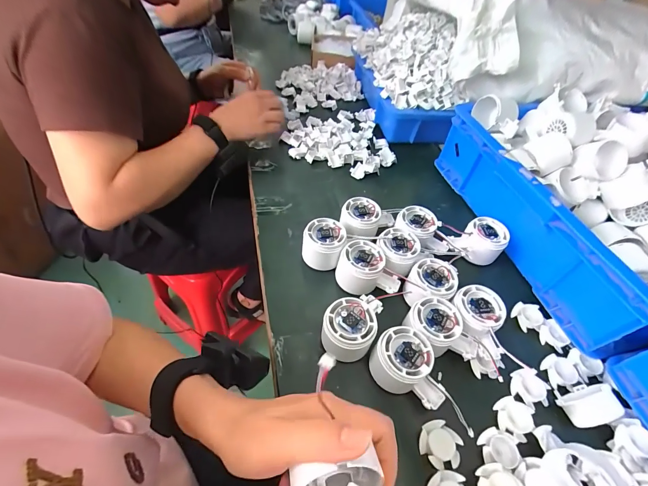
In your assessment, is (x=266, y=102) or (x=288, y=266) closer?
(x=288, y=266)

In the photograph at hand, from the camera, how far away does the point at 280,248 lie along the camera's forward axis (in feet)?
1.50

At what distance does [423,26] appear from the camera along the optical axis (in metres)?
0.69

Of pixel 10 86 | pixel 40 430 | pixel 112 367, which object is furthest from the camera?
pixel 10 86

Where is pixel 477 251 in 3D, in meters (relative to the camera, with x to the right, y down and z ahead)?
(0.217, 0.013, 0.448)

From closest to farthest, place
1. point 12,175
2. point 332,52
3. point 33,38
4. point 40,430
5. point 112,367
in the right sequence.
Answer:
point 40,430, point 112,367, point 33,38, point 332,52, point 12,175

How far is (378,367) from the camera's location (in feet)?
1.15

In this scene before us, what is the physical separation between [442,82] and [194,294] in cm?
73.4

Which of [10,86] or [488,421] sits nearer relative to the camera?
[488,421]

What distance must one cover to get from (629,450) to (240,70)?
30.91 inches

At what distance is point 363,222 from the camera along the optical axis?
0.45 m

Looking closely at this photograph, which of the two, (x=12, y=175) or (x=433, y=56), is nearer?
(x=433, y=56)

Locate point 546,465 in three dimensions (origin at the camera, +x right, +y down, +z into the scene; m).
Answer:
(0.209, 0.209, 0.297)

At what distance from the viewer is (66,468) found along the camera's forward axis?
17.2 cm

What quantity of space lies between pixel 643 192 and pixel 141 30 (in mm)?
816

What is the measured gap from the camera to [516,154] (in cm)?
49.5

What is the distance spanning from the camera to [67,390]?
22.6 cm

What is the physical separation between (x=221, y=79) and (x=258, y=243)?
389mm

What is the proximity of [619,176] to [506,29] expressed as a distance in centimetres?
30.7

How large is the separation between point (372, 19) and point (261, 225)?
3.196 ft

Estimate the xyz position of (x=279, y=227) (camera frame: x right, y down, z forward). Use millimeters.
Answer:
(-67, -23, 478)

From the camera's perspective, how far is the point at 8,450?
0.16 meters

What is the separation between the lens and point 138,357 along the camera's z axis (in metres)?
0.28
